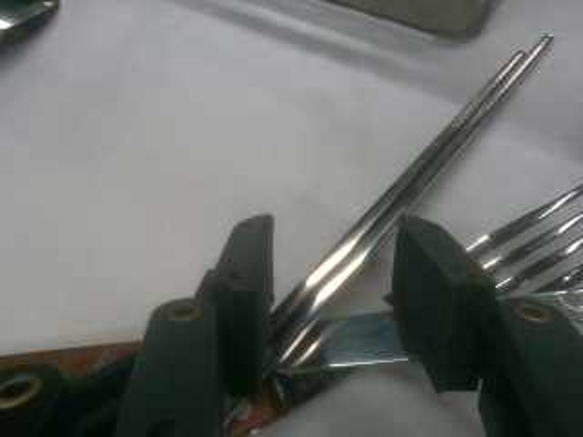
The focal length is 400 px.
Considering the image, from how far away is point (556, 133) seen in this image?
0.12 meters

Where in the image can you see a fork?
[565,226]

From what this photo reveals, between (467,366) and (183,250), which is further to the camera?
(183,250)

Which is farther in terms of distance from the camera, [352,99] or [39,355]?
[352,99]

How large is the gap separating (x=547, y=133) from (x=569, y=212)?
0.03 metres

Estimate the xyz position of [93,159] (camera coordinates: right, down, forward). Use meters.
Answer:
(-0.083, -0.025, 0.167)

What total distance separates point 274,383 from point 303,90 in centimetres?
10.6

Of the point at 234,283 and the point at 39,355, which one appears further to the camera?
the point at 39,355

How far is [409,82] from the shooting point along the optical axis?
0.14 m

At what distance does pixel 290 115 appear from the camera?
15.2cm

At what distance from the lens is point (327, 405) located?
0.368 feet

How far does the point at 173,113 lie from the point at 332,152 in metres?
0.07

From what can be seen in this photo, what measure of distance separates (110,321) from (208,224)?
0.155ft

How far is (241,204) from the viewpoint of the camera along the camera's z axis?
14.3cm

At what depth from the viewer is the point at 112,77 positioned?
183 millimetres

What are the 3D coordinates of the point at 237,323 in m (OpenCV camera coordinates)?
(-0.010, 0.019, 0.071)

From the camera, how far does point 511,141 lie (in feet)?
0.42

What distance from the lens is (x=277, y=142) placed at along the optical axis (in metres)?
0.15
